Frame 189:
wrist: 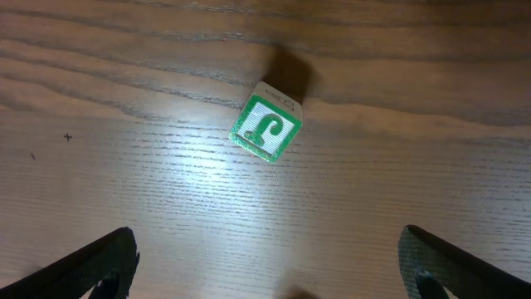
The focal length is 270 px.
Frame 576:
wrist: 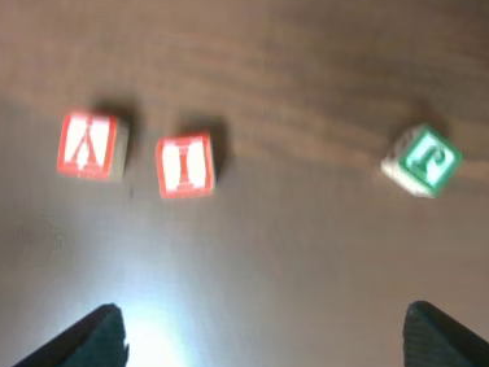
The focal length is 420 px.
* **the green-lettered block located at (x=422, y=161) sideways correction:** Right by 9.7 cm
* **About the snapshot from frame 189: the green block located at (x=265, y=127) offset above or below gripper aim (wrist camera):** Up by 2.3 cm
